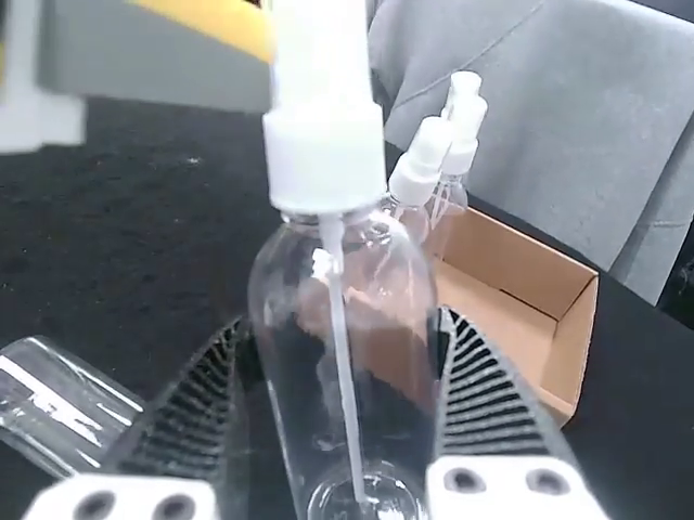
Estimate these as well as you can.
the surface at (570, 432) camera depth = 0.291 m.
distance from the grey chair at (564, 120) to the surface at (27, 419) = 0.628 m.
depth of the grey chair at (564, 120) = 0.620 m.
the surface at (588, 297) range from camera = 0.336 m.
distance camera to the surface at (27, 419) = 0.216 m.
depth of the surface at (398, 472) = 0.127 m.
